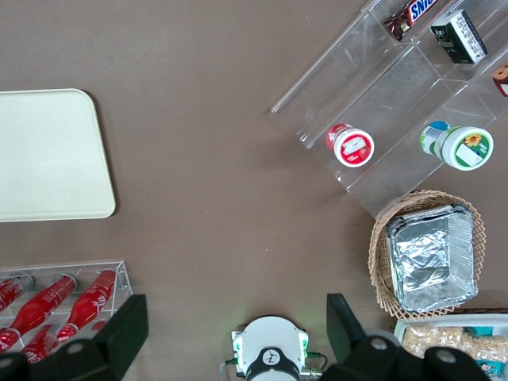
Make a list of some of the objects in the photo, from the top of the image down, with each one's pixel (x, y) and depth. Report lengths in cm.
clear plastic organizer: [370, 80], 57.8 cm
white cylindrical container: [352, 147], 41.9 cm
silver foil package: [431, 253], 61.6 cm
wicker basket: [379, 261], 67.4 cm

